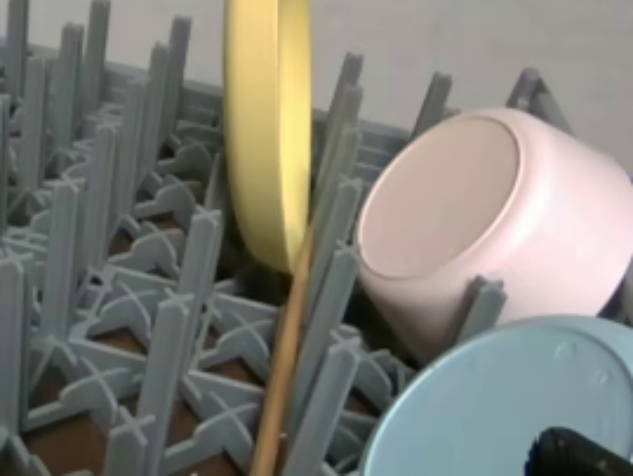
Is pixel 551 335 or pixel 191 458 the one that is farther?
pixel 191 458

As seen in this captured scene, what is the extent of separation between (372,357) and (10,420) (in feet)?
0.515

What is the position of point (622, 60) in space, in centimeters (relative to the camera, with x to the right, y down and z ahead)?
(21.8, -13.1, 60.3)

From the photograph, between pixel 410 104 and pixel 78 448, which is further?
pixel 410 104

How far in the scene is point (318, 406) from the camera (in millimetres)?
247

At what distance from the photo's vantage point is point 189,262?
0.289 m

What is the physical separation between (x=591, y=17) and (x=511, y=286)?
35.7 cm

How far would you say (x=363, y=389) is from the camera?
1.129 ft

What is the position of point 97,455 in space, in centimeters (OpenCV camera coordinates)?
(-8.2, 8.2, 28.2)

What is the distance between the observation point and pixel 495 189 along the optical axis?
313mm

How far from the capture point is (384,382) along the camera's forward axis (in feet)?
1.113

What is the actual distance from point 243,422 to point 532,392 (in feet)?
0.391

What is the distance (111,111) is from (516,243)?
302 mm

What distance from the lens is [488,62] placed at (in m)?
0.604

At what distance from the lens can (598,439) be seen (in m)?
0.202

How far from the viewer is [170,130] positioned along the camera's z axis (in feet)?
1.614

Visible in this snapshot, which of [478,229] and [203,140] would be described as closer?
[478,229]

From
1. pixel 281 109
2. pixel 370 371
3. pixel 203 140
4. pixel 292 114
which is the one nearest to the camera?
pixel 281 109

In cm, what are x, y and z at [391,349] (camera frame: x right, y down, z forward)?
(3.2, 5.0, 36.1)

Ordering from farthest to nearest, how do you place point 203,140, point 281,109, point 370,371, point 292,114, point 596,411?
point 203,140 > point 292,114 > point 370,371 > point 281,109 > point 596,411

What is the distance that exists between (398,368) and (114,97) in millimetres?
291

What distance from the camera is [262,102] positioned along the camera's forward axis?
279 millimetres

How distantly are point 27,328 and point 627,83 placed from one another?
0.511 metres
